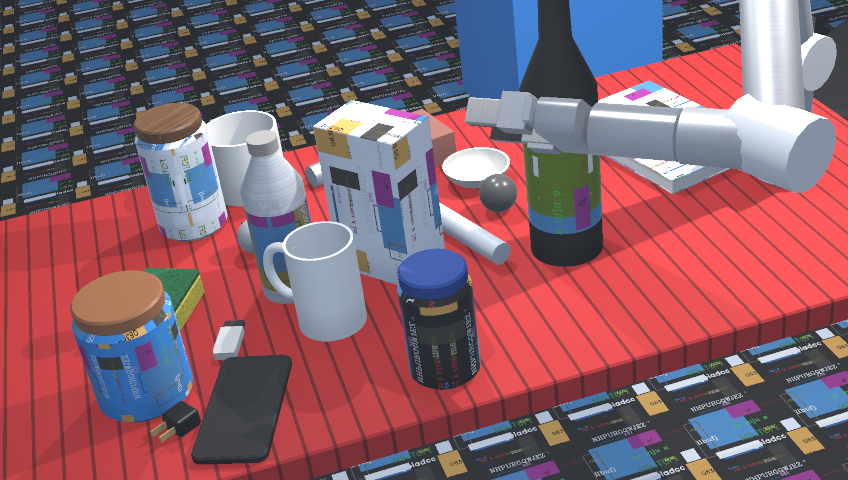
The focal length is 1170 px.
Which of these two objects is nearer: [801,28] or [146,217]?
[801,28]

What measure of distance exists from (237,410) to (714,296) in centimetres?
46.8

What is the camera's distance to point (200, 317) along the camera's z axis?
47.26 inches

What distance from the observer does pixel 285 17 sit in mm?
3839

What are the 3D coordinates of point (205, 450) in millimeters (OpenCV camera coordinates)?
(-190, 183, 1017)

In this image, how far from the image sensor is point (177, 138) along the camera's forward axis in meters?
1.258

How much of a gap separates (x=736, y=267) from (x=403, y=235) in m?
0.335

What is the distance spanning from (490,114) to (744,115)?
20.1 centimetres

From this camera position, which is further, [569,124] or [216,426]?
[216,426]

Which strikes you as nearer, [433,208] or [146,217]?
[433,208]

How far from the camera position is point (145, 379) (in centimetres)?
104.2

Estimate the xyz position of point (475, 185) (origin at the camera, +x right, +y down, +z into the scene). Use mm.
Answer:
(59, -62, 1334)

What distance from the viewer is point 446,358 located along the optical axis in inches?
40.72

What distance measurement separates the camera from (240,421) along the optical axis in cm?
104.4

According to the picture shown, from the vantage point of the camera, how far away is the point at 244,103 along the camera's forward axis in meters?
3.319

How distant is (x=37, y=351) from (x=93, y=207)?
28.3 cm

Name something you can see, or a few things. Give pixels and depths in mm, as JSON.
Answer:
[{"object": "bottle", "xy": [272, 205], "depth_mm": 1139}, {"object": "plug", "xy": [229, 340], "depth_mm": 1145}]

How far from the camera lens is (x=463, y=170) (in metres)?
1.384
